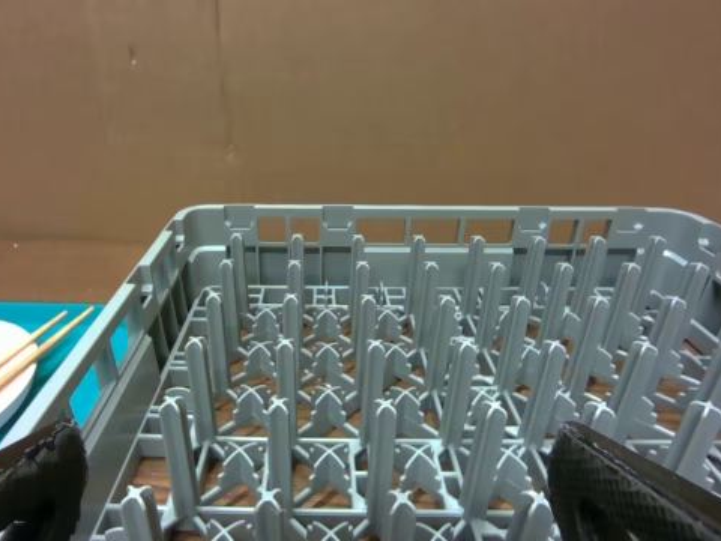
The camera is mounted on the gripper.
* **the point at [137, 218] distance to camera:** 607mm
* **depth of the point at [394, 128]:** 569mm
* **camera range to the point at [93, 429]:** 249mm
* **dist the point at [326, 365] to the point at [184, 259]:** 165mm
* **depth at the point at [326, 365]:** 377mm
